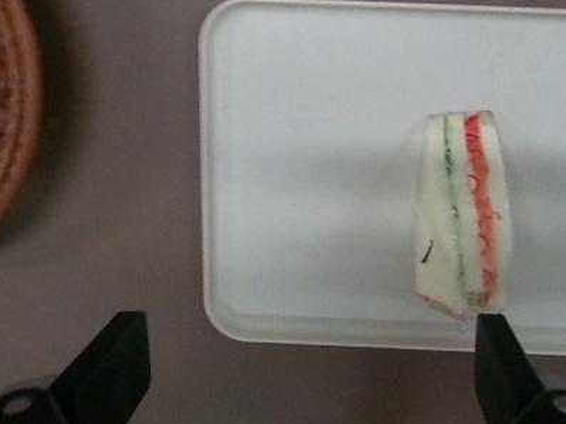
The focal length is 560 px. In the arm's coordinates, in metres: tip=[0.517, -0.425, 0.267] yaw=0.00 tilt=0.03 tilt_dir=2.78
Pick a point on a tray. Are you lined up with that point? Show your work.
Tray: pixel (311, 164)
Going straight down, the gripper lands at: (350, 158)
Gap right in the image: about -0.029 m
Gap up in the image: about -0.004 m
Image right, in the arm's axes = (cos(yaw), sin(yaw)) = (cos(0.00), sin(0.00)) = (1.000, 0.000)
Image up, in the arm's axes = (-sin(yaw), cos(yaw)) = (0.000, 1.000)
Move = gap right * image right + gap up * image up = -0.029 * (1.000, 0.000) + (-0.004) * (0.000, 1.000) = (-0.029, -0.004) m
Target = tip + move = (0.517, -0.425) + (-0.029, -0.004) = (0.488, -0.429) m
Length of the move = sqrt((-0.029)^2 + (-0.004)^2) = 0.029 m
Lined up (within 0.02 m)? 0.029 >= 0.02, so no
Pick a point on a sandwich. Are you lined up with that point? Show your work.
Sandwich: pixel (460, 211)
Going straight down, the gripper lands at: (350, 158)
Gap right in the image: about 0.075 m
Gap up in the image: about -0.026 m
Image right, in the arm's axes = (cos(yaw), sin(yaw)) = (cos(0.00), sin(0.00)) = (1.000, 0.000)
Image up, in the arm's axes = (-sin(yaw), cos(yaw)) = (0.000, 1.000)
Move = gap right * image right + gap up * image up = 0.075 * (1.000, 0.000) + (-0.026) * (0.000, 1.000) = (0.075, -0.026) m
Target = tip + move = (0.517, -0.425) + (0.075, -0.026) = (0.592, -0.451) m
Length of the move = sqrt(0.075^2 + (-0.026)^2) = 0.079 m
Lined up (within 0.02 m)? 0.079 >= 0.02, so no
